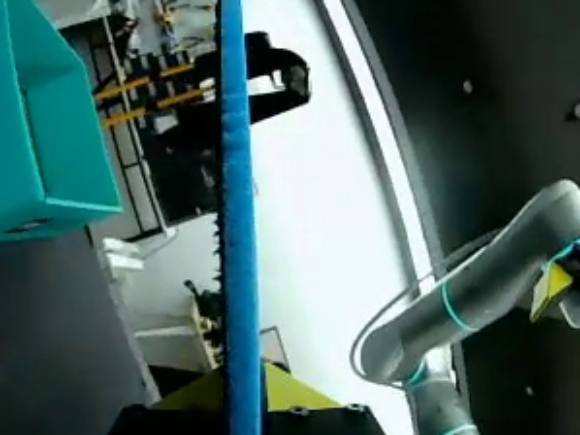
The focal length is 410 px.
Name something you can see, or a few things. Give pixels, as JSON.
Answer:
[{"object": "insole", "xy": [237, 278]}]

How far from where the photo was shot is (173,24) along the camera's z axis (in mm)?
3128

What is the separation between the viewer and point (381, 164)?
347.0 cm

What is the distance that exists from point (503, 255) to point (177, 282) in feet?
9.340

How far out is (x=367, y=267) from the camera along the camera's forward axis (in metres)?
3.403

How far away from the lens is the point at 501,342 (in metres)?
3.285

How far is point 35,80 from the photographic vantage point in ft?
2.040

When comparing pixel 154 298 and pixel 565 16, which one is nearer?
pixel 565 16

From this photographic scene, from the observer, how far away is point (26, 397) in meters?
0.379

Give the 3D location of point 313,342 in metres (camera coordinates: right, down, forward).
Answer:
(0.204, 1.030, 3.275)

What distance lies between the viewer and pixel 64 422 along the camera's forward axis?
1.473ft

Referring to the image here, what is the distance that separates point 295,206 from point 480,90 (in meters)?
1.766

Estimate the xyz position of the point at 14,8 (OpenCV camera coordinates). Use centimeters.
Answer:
(-35.9, -27.9, 40.1)

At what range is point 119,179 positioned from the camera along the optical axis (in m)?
3.029

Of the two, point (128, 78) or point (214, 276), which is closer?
point (128, 78)

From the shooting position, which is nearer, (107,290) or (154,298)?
(107,290)

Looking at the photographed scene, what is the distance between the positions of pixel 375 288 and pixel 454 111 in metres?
1.632

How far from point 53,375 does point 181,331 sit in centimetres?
229.9
